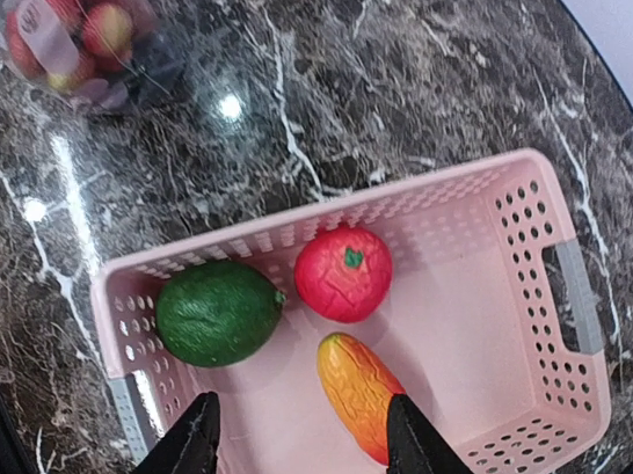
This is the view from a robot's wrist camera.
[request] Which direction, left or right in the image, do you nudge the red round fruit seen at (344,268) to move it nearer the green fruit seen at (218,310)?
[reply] Left
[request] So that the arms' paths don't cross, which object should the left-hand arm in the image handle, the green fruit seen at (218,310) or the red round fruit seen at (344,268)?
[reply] The green fruit
